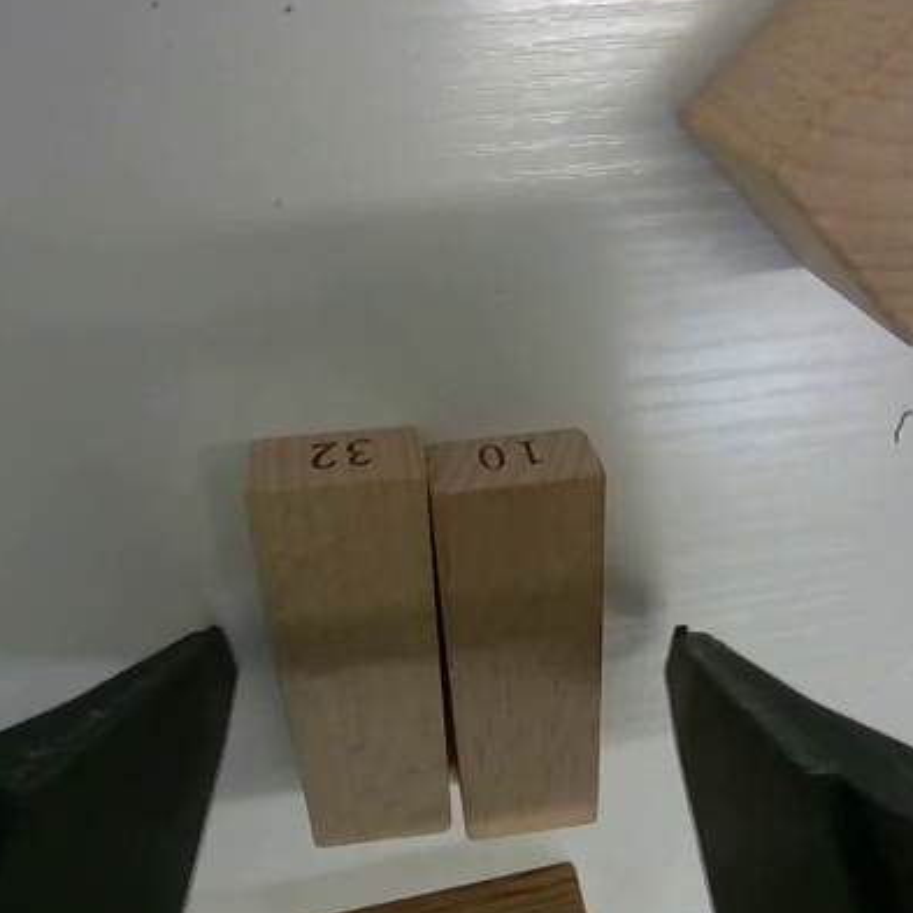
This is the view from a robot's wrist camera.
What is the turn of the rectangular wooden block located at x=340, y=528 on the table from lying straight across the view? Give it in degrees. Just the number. 87
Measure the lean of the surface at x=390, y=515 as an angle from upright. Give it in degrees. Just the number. 85
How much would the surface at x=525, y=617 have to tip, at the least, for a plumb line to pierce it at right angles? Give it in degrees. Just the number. 1
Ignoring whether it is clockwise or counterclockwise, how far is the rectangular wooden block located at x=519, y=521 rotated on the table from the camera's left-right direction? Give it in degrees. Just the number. 86
